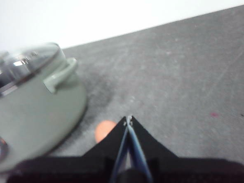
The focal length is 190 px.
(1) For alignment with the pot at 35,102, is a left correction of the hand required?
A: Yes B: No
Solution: A
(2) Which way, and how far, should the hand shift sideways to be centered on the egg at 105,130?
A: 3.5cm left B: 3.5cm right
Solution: A
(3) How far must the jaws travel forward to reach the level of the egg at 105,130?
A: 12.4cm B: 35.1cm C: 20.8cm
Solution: A
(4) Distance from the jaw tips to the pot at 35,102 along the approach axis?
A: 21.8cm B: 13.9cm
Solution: B
